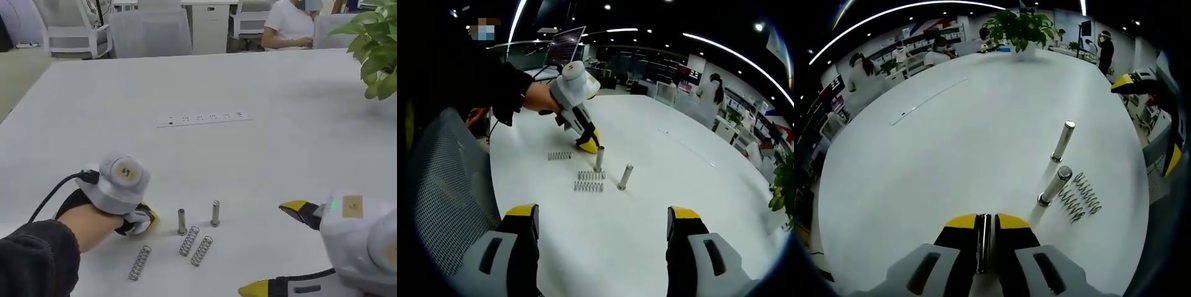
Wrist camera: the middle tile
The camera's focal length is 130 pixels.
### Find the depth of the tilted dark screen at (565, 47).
It's roughly 19 in from the lens.

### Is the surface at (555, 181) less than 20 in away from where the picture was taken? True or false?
True

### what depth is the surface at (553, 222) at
About 7 in from the camera.

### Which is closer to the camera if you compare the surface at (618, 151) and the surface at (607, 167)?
The surface at (607, 167) is in front.

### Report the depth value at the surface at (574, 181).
Close to 10 in.

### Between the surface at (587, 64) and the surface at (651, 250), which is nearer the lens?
The surface at (651, 250) is nearer.

